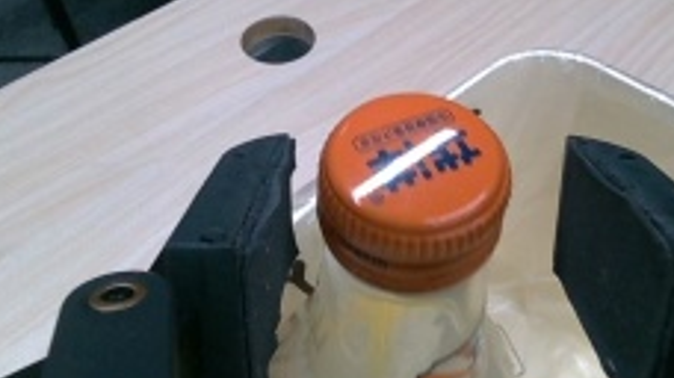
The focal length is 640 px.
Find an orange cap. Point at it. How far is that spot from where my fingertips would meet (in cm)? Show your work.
Where the fingertips would meet: at (427, 199), depth ~ 11.4 cm
Orange cap: at (412, 190), depth ~ 8.7 cm
Forward = object depth - fingertip depth = 8.7 - 11.4 = -2.7 cm
Right of the fingertips ~ -0.4 cm
Down from the fingertips ~ -0.3 cm
Distance = sqrt(forward**2 + right**2 + down**2) = sqrt((-2.7)**2 + (-0.4)**2 + (-0.3)**2) = 2.7 cm
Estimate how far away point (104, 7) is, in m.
1.477
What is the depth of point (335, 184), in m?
0.088
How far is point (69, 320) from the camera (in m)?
0.064
